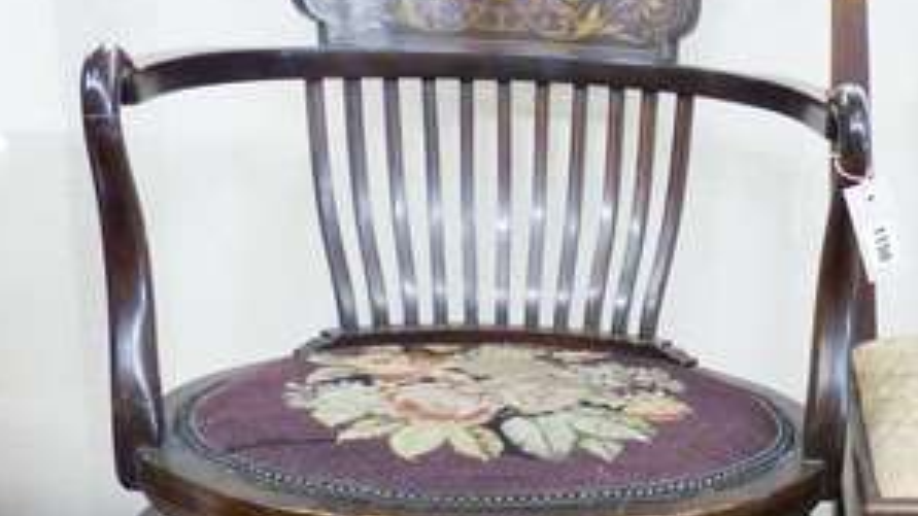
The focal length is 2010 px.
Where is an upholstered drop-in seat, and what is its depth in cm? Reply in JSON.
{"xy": [483, 427], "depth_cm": 142.0}
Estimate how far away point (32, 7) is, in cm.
179.7
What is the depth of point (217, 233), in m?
1.88
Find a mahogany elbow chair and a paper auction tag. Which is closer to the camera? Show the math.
Mahogany elbow chair: pixel (471, 310), depth ≈ 171.2 cm
Paper auction tag: pixel (873, 227), depth ≈ 142.7 cm
Compare the depths: 142.7 < 171.2
Closer: paper auction tag
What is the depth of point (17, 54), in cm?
180.8
